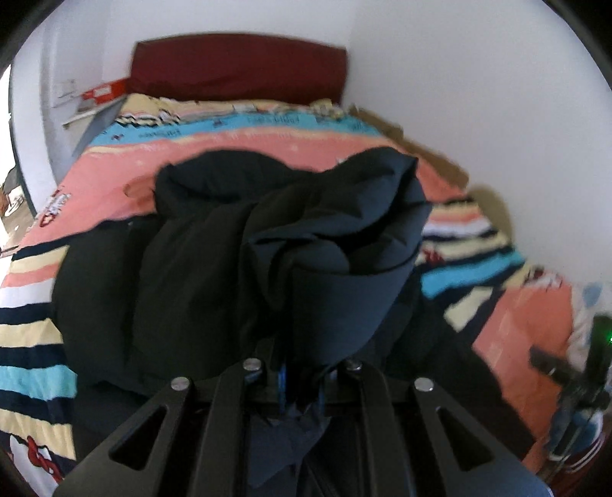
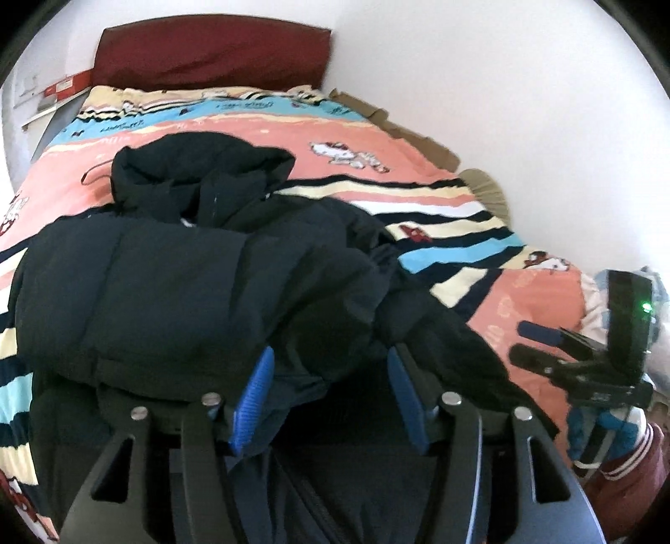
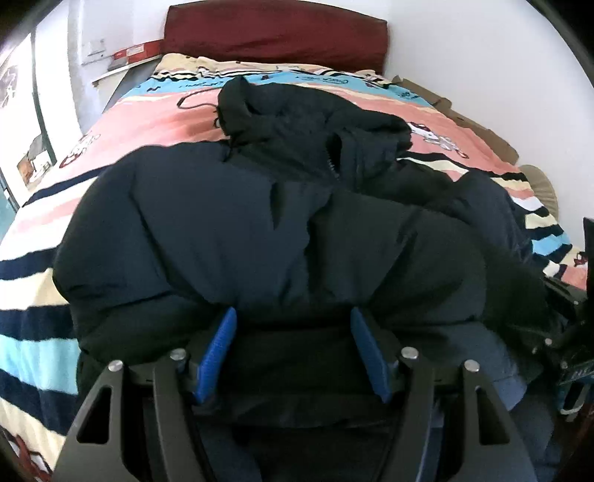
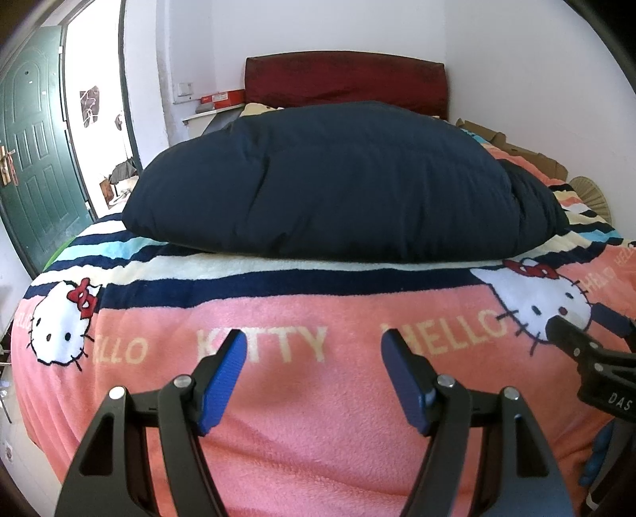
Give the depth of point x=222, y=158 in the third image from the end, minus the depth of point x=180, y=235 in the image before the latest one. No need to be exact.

34 cm.

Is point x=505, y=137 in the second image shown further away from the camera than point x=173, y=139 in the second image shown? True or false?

True.

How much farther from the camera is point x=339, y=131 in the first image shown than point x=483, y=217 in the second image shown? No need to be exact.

39 cm.

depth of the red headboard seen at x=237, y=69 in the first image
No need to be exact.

Approx. 106 cm.

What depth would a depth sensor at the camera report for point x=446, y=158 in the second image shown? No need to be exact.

Approx. 85 cm.

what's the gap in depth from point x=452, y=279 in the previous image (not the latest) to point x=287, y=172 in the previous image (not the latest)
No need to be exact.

Approx. 11 cm.

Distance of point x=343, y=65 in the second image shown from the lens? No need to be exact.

Approx. 116 cm.

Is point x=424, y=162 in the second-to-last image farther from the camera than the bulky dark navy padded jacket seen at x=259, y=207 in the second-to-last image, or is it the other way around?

Point x=424, y=162 in the second-to-last image.

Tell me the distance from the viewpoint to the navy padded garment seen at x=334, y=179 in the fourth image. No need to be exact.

Approx. 18 cm.

